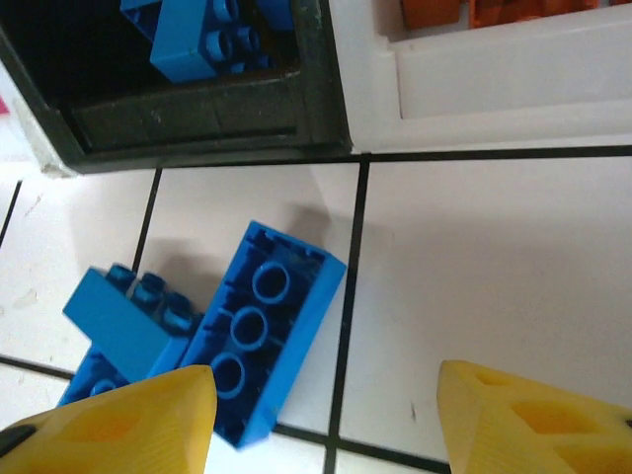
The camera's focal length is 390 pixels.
**After img = np.flipud(img), which side of the blue lego at pixel (141, 325) is the blue brick at pixel (269, 306) on, left or right?**
right

**If you scanned the image starting at its right edge, which would you reach last, the blue brick at pixel (269, 306) or the blue lego at pixel (141, 325)?**
the blue lego

